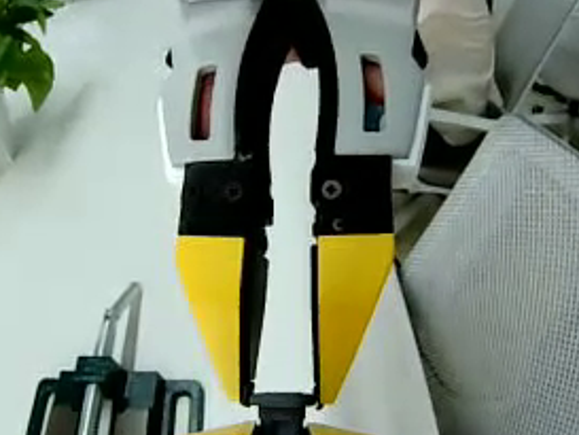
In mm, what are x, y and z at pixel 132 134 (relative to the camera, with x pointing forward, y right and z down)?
(594, -217, -117)

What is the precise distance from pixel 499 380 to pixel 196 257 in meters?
0.247

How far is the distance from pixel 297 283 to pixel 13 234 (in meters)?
0.338

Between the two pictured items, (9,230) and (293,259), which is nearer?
(293,259)

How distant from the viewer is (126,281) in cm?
39.1

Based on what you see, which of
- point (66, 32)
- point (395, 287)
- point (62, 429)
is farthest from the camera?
point (66, 32)

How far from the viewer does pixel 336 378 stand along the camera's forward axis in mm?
116

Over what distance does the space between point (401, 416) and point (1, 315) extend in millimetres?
371

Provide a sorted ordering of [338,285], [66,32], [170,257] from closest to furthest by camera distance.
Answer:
1. [338,285]
2. [170,257]
3. [66,32]

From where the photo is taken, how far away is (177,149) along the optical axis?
0.135 m

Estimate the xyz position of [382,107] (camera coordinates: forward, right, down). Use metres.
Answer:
(0.129, 0.028, -0.033)

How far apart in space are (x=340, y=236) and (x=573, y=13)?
98.7 cm

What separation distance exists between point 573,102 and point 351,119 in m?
1.940

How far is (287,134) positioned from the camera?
559 millimetres

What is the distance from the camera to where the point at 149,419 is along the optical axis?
0.868 ft

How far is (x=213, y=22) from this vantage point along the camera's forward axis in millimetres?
139

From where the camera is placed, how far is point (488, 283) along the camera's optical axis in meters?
0.295

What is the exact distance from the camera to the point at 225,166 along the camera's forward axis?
0.132m

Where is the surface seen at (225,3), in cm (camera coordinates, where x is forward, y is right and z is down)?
(14.0, -2.1, -7.3)

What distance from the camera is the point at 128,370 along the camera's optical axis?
12.64 inches

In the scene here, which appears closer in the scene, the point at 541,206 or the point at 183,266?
the point at 183,266

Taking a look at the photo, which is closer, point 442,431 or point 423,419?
point 423,419

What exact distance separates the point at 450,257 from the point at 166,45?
77.2cm
